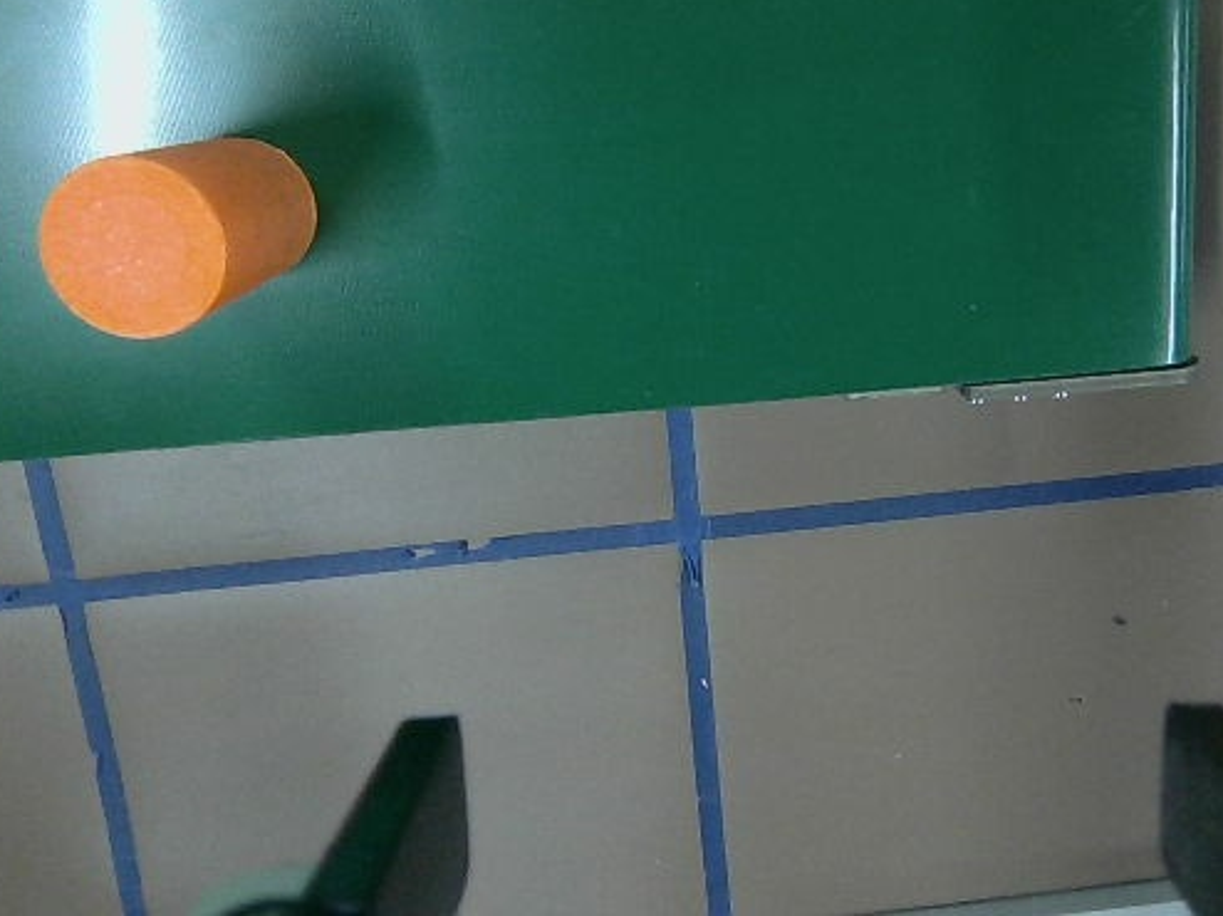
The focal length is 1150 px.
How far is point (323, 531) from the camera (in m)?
0.451
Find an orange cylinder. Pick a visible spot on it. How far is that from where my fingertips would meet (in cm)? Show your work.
Where the fingertips would meet: pixel (806, 740), depth ≈ 16.0 cm
Orange cylinder: pixel (157, 236), depth ≈ 27.6 cm
Ahead = object depth - fingertip depth = 27.6 - 16.0 = 11.6 cm
Right of the fingertips ≈ -14.7 cm
Down from the fingertips ≈ -7.9 cm
Straight-line distance = sqrt(ahead^2 + right^2 + down^2) = sqrt(11.6^2 + (-14.7)^2 + (-7.9)^2) = 20.3 cm
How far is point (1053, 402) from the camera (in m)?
0.458
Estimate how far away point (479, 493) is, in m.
0.451
